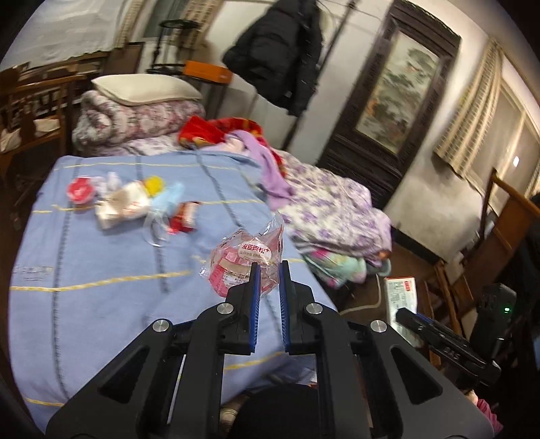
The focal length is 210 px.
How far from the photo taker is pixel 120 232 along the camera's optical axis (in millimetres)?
256

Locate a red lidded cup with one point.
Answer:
(79,190)

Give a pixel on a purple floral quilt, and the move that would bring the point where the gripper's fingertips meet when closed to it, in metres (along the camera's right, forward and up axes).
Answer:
(333, 209), offset (0.264, 0.712, 0.062)

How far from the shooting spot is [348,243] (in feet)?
2.277

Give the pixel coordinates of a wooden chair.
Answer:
(499, 230)

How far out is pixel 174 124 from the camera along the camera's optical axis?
1044 mm

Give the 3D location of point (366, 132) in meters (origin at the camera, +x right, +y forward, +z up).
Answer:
(0.626, 1.189, 0.551)

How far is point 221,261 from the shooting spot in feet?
0.441

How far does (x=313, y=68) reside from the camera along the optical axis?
95.0 centimetres

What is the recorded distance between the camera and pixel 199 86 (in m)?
1.502

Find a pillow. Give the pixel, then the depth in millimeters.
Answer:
(145, 87), 802 millimeters

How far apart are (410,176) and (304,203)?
121.4cm

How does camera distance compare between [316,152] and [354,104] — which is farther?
[316,152]

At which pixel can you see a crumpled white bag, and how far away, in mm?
(121,204), 252 mm

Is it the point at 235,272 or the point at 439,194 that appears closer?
the point at 235,272

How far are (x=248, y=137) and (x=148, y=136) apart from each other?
567 millimetres

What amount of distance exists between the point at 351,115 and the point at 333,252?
0.949m

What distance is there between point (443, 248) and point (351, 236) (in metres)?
1.725

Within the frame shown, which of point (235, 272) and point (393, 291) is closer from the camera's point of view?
point (235, 272)

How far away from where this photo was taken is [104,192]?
275mm

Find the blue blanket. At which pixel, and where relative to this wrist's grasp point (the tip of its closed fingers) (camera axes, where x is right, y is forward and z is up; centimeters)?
[101, 270], offset (-22.2, 6.9, -3.7)

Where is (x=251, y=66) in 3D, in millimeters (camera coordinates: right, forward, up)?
(-84, 737, 654)

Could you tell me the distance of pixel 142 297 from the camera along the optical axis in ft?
0.669
